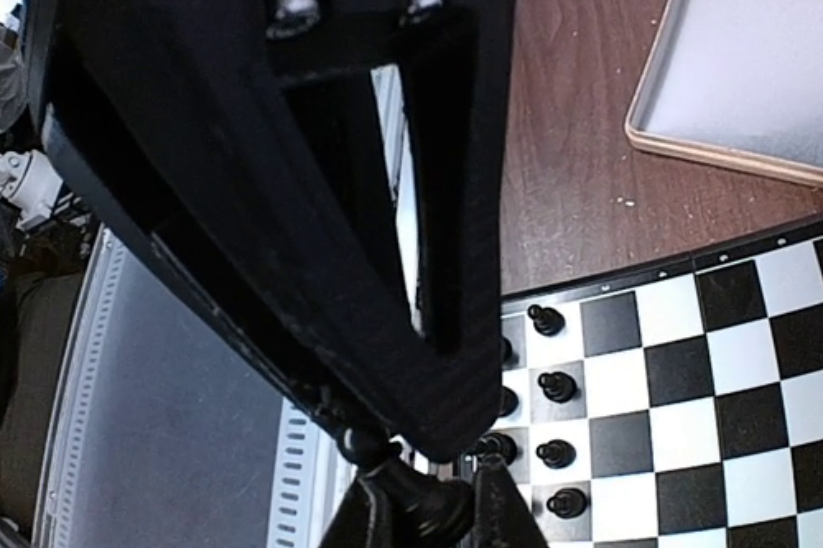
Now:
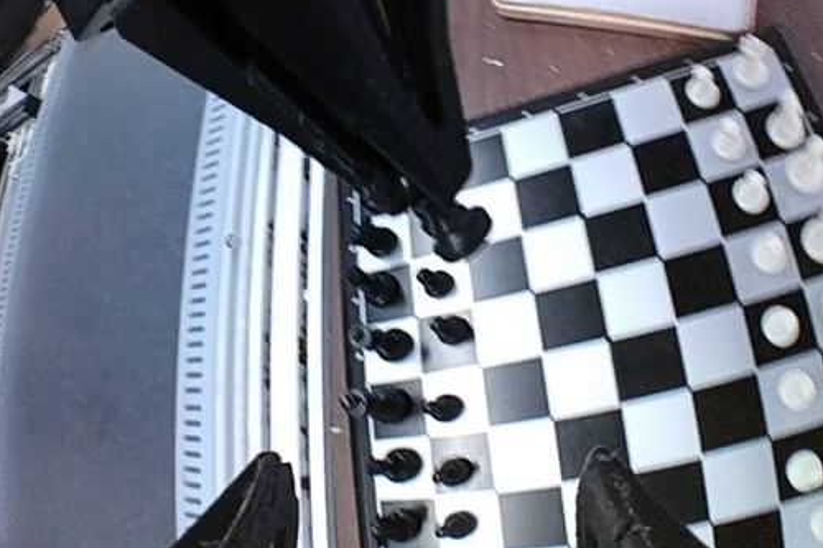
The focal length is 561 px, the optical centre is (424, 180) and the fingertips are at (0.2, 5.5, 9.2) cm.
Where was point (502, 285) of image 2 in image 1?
[622, 465]
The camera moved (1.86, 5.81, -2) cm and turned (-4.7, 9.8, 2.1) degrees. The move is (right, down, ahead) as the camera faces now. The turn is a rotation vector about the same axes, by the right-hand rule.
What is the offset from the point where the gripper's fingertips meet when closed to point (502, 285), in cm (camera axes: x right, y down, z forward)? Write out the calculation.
Same point in image 1: (622, 465)
Lens distortion: too large to triangulate
Depth by eye ~ 27.5 cm
Right of the camera ~ 3.9 cm
Down from the camera ~ 5.3 cm
Offset = (right, down, depth) - fingertips = (3.9, 5.3, 27.5) - (0.2, 5.5, 9.2) = (3.7, -0.2, 18.3) cm
Between the fingers? no
